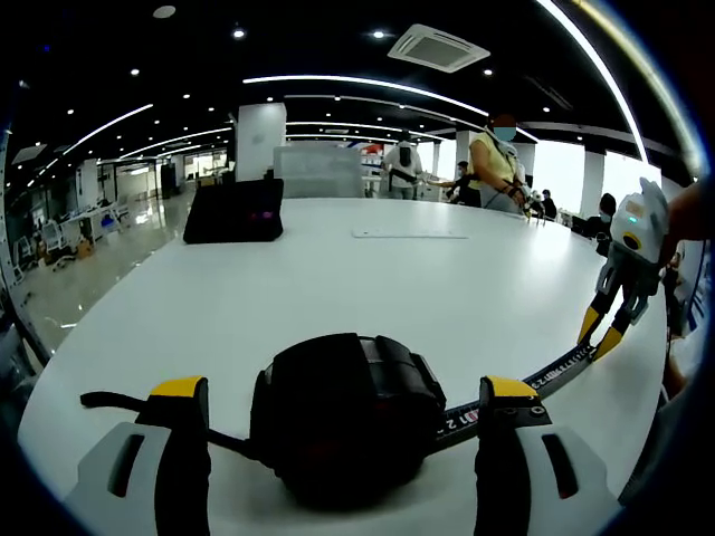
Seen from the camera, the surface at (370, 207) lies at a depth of 851 mm.
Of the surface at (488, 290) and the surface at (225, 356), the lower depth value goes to the surface at (225, 356).
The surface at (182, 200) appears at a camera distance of 4241 mm.
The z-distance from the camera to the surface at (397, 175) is 2945 mm.
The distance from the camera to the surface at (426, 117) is 5092 mm.
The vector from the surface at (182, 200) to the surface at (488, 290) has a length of 5896 mm.
